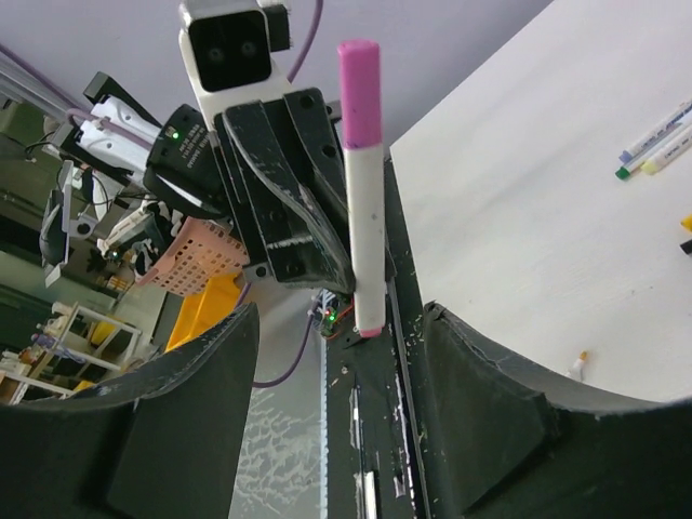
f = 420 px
Along the approach axis only, how far from the fingertips to the pink cap at pixel [359, 54]?
Answer: About 0.037 meters.
sideways move needed to align with the pink cap at pixel [359, 54]?
Answer: Right: 0.006 meters.
